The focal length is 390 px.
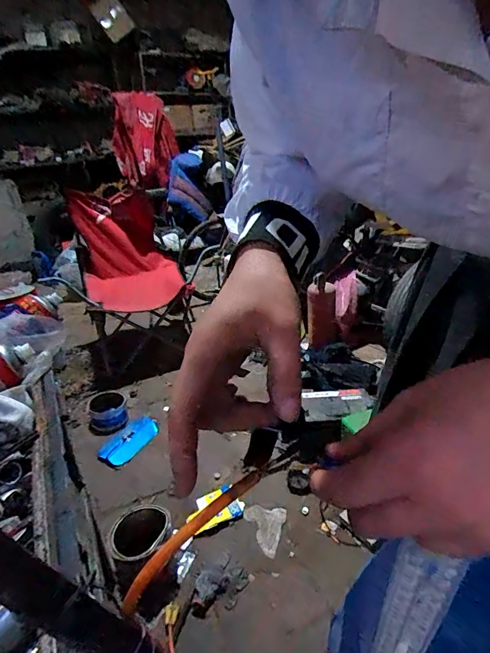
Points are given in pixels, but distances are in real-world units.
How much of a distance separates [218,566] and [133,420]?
710 millimetres

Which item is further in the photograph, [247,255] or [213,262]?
[213,262]

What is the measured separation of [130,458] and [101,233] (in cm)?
121.3

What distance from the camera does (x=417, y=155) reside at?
0.222m

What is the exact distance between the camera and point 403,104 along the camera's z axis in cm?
21.0

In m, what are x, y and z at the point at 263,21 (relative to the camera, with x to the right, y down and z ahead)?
(0.011, -0.189, 0.242)

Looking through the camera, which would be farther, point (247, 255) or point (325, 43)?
point (247, 255)

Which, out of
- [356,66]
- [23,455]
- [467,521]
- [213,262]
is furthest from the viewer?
[213,262]

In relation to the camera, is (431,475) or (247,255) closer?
(431,475)

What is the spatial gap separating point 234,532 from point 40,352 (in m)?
0.838

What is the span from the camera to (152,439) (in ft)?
4.997

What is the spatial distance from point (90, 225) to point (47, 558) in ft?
6.417

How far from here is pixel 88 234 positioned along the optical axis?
199.5 centimetres

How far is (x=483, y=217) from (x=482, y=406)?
0.109 metres

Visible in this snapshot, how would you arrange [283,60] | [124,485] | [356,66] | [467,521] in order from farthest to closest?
[124,485], [283,60], [356,66], [467,521]

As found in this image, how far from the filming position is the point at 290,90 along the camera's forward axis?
26.0 centimetres

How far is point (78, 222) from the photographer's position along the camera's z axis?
2.009 m

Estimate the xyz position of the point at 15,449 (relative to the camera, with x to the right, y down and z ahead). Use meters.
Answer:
(-0.255, 0.136, 0.434)

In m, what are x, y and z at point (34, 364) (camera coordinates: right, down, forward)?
(-0.291, 0.053, 0.540)

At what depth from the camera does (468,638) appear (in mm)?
816

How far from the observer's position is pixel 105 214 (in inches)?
82.08

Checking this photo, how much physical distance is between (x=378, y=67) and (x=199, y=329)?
0.577 feet

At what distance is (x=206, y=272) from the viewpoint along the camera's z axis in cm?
257.8
